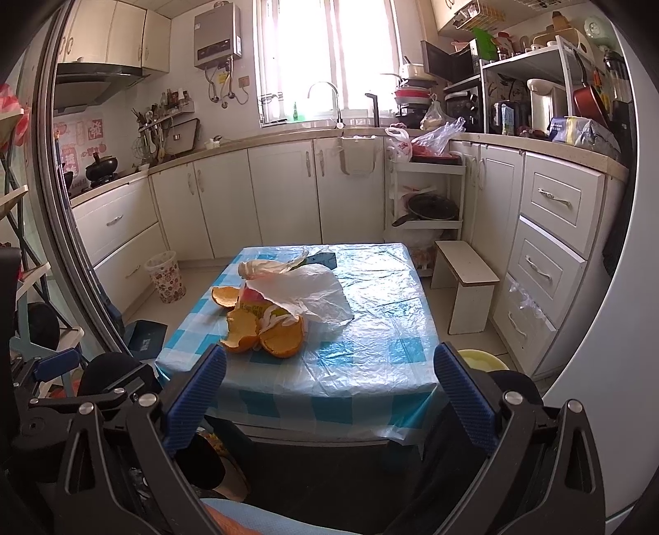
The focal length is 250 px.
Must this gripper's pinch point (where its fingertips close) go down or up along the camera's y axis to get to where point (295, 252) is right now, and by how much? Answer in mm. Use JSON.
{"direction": "up", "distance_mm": 103}

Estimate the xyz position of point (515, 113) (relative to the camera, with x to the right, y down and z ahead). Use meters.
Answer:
(0.730, -0.639, 0.634)

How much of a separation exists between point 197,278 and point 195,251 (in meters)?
0.197

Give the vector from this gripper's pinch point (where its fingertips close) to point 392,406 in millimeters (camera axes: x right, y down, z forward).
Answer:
(84, 141, 175)

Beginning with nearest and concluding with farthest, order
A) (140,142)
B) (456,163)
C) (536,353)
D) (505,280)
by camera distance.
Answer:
(536,353)
(505,280)
(456,163)
(140,142)

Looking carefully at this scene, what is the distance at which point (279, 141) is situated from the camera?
119.8cm

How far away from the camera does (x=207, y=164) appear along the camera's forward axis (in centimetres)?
125.6

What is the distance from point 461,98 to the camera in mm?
1072

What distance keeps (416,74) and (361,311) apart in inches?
63.54

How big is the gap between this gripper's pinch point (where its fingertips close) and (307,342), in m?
0.296

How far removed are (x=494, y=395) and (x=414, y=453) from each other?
26.90 inches

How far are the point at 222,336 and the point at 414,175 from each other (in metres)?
1.212

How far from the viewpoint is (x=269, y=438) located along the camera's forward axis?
624 mm

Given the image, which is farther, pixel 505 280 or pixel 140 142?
pixel 140 142

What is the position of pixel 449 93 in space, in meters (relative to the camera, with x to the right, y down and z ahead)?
(0.803, -1.222, 1.229)

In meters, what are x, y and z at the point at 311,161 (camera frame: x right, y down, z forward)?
(-0.094, -0.602, 1.245)

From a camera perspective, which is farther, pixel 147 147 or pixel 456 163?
pixel 147 147

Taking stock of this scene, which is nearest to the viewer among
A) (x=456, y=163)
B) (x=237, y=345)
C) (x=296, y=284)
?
(x=237, y=345)

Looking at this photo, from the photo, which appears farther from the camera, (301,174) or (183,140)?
(183,140)

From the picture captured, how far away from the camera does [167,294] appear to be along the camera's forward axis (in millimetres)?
1258

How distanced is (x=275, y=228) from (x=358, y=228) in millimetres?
485

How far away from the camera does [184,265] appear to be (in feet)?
5.286

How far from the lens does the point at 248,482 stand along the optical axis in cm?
48.8

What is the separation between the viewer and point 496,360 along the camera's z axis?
506 mm

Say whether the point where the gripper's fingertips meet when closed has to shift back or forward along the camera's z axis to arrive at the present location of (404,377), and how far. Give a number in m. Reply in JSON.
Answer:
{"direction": "forward", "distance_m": 0.194}

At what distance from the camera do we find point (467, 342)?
0.896 m

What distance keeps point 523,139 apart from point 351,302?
0.750m
